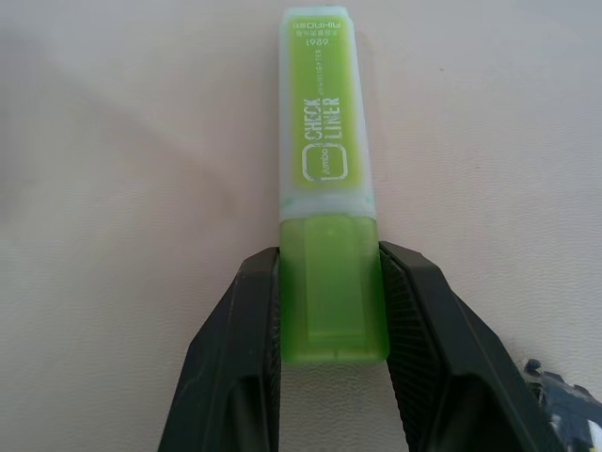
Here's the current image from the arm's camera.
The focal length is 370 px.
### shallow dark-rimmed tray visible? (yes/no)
no

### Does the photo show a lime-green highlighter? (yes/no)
yes

